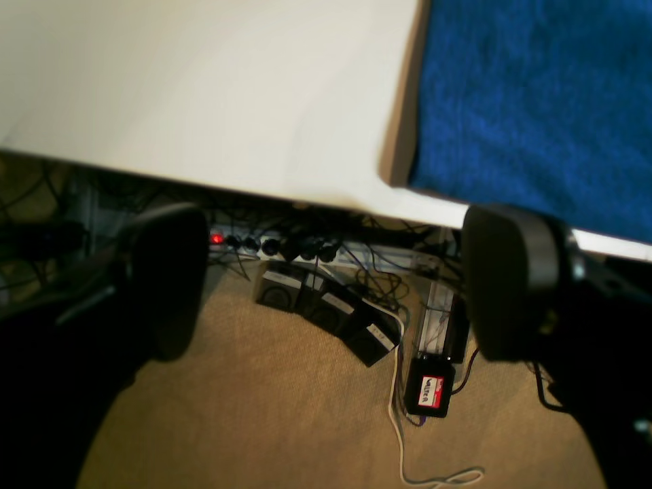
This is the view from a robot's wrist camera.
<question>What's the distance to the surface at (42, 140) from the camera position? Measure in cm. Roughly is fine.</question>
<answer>Approx. 14 centimetres.</answer>
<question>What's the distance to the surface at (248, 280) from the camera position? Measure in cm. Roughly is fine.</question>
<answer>Approx. 91 centimetres.</answer>
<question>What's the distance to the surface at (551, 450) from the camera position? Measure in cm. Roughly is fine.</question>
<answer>Approx. 98 centimetres.</answer>
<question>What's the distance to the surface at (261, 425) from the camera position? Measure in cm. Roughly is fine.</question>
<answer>Approx. 96 centimetres.</answer>
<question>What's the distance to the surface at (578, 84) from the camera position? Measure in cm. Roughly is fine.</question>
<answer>Approx. 14 centimetres.</answer>
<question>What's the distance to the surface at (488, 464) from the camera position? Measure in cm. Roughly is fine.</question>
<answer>Approx. 98 centimetres.</answer>
